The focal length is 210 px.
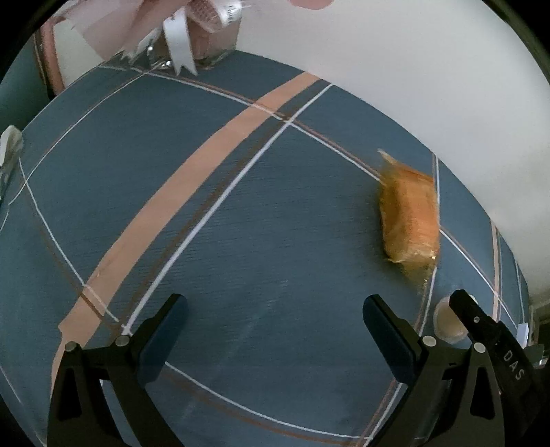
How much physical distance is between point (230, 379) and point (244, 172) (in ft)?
0.486

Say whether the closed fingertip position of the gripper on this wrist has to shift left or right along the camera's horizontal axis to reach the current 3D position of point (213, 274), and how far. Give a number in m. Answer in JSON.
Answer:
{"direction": "left", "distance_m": 0.037}

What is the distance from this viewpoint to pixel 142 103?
174 mm

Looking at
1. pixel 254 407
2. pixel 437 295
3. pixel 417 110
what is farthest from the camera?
pixel 417 110

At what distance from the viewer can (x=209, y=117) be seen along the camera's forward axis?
17.9cm

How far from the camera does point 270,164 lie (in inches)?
6.66

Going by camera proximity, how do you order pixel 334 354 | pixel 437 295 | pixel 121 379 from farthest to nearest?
pixel 437 295
pixel 334 354
pixel 121 379

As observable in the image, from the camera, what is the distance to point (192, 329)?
0.114 meters

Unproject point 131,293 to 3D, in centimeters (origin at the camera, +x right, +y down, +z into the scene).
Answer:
(-9.2, 3.9, 11.2)

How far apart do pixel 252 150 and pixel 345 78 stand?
22.1 cm

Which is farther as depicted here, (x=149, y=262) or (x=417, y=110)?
(x=417, y=110)

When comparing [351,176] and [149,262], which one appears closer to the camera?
[149,262]

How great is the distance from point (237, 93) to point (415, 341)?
0.266 m

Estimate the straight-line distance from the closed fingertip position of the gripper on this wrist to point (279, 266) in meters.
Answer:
0.017

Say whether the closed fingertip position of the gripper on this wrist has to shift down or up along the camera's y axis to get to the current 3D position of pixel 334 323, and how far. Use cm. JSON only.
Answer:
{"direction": "down", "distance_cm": 2.6}

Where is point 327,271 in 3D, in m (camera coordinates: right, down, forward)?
(0.038, 0.026, 0.145)

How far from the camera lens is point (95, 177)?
0.435ft

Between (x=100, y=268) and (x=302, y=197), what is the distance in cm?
16.2

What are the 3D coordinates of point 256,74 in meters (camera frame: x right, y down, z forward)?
(-0.022, -0.217, 0.229)

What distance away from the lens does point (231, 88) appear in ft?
0.672

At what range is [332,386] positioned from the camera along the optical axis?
0.377ft

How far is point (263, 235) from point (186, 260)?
0.054 m

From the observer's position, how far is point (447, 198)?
0.221 metres

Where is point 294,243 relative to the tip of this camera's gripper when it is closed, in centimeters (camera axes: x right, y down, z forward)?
(1.5, -2.8, 1.7)

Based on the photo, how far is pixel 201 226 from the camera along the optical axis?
13.9cm

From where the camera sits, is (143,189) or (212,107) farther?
(212,107)

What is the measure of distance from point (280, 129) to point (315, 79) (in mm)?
156
